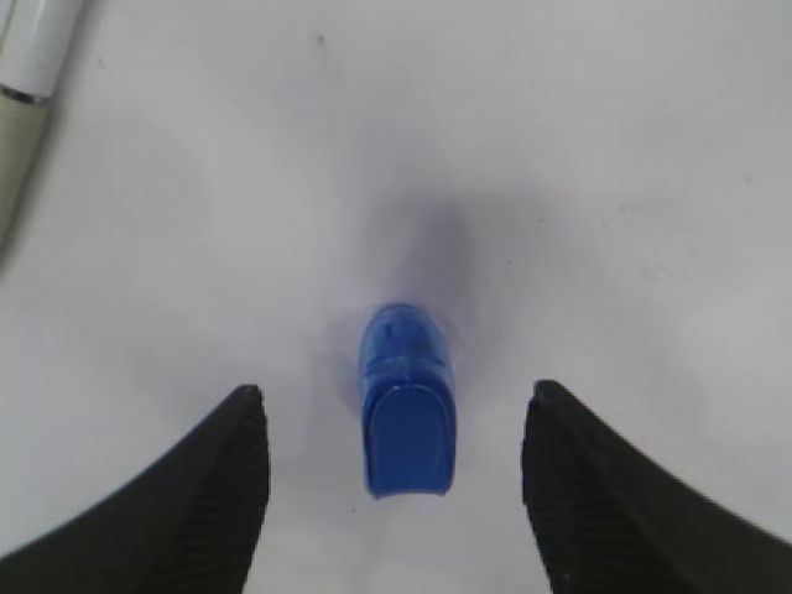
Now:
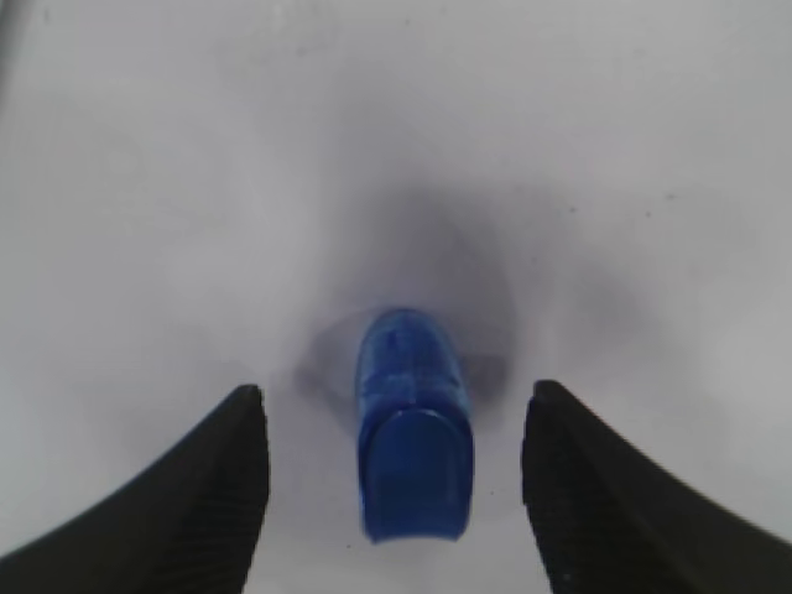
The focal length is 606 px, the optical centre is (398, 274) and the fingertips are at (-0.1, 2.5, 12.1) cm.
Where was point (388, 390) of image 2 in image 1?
[386, 370]
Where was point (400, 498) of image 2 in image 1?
[397, 458]
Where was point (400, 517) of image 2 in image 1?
[397, 475]
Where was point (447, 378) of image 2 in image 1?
[435, 359]
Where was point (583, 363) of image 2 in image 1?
[557, 347]
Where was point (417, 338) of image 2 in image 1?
[410, 328]
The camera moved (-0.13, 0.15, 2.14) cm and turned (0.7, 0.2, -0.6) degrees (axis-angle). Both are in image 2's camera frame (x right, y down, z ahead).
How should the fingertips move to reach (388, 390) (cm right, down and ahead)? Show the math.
Match in image 1: (386, 370)
Lens distortion: small, but there's too little parallax to triangulate reliably
Estimated depth ≈ 9.9 cm
Right of the camera = (x - centre x) × depth / focal length = (388 - 398) × 9.9 / 606 = -0.2 cm
Down from the camera = (y - centre y) × depth / focal length = (390 - 274) × 9.9 / 606 = 1.9 cm
Offset = (right, down, depth) - fingertips = (-0.2, 1.9, 9.9) - (-0.1, 2.5, 12.1) = (-0.1, -0.6, -2.2) cm
Between the fingers? maybe
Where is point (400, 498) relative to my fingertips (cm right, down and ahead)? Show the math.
Match in image 1: (397, 458)
Lens distortion: small
With the camera's turn undone = (397, 458) rotated by (-0.7, -0.2, 0.6) degrees = (393, 466)
Disparity in y = 466 - 498 = -32 px
Pixels from centre = 466 - 274 = 192 px
Depth = (focal length × move down - pixels from centre × move ahead) / disparity = (606 × 0.15 - 192 × 2.14) / (-32) = (90.9 - 410.88) / (-32) = -319.98 / (-32) = 10.0 cm
Right of the camera = (x - centre x) × depth / focal length = (400 - 398) × 10.0 / 606 = 0.0 cm
Down from the camera = (y - centre y) × depth / focal length = (498 - 274) × 10.0 / 606 = 3.7 cm
Offset = (right, down, depth) - fingertips = (0.0, 3.7, 10.0) - (-0.1, 2.5, 12.1) = (0.1, 1.2, -2.1) cm
Between the fingers? yes
